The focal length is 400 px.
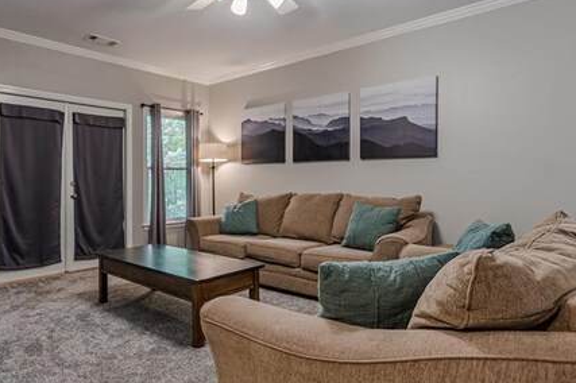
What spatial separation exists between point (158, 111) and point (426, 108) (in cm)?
325

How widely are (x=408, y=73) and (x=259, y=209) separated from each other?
215 centimetres

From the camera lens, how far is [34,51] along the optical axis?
391 cm

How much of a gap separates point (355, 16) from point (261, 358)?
3.44m

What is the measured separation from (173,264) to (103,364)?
0.86 metres

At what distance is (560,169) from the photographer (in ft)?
11.3

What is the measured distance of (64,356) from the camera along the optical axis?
2330 millimetres

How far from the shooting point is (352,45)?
14.5 ft

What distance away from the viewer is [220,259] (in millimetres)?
3222

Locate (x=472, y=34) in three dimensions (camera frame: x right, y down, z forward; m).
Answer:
(1.62, -1.42, 3.75)

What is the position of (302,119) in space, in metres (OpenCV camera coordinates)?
(0.15, -0.89, 4.85)

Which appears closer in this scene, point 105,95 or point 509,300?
point 509,300

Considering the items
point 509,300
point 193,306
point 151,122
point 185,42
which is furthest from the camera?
point 151,122

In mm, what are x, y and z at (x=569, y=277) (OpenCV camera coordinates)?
(726, 219, 1183)

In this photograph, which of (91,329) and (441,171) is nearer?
(91,329)

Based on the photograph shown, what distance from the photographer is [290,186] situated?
16.5ft

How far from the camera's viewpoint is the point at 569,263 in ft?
4.19

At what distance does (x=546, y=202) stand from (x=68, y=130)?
4720 mm

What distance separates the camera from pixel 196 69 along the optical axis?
17.5ft

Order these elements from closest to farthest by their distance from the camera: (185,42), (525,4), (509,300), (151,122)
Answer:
(509,300) < (525,4) < (185,42) < (151,122)

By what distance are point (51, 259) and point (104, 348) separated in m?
2.26

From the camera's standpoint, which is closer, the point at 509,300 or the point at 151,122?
the point at 509,300

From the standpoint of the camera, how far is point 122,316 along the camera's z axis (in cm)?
304
